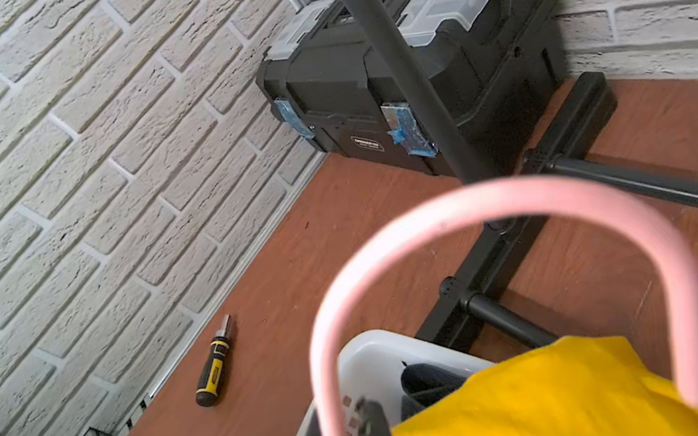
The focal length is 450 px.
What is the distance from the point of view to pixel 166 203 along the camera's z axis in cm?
72.5

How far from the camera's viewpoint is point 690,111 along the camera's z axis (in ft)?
1.379

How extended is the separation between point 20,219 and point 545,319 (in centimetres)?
65.8

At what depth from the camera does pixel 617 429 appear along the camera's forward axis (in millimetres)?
208

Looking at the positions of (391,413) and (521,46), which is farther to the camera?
(521,46)

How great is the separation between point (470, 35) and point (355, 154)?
1.003ft

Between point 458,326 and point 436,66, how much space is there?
22.6 cm

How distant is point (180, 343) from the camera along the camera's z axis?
0.787 meters

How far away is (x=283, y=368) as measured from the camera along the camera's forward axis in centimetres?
56.0

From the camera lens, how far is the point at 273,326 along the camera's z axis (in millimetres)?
614

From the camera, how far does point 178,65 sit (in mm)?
687

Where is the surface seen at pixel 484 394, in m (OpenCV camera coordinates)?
(0.071, 0.085, 0.241)

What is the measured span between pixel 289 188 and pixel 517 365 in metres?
0.651

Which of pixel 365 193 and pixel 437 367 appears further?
pixel 365 193

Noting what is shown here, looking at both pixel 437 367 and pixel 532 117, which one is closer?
pixel 437 367

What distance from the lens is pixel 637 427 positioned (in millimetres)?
205

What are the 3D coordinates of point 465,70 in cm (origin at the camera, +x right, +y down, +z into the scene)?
(11.2, -13.4, 42.1)
